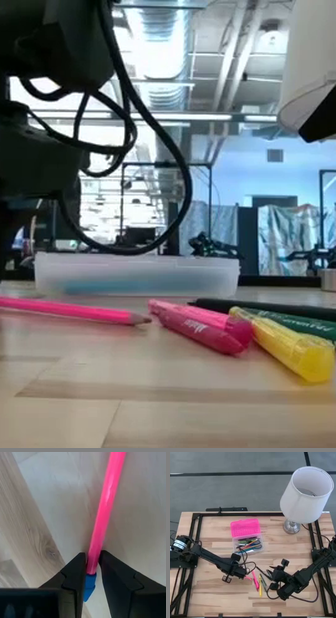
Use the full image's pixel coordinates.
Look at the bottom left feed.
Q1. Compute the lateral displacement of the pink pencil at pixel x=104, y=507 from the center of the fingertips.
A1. 2 mm to the right

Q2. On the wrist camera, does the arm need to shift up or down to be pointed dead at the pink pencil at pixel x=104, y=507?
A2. Up

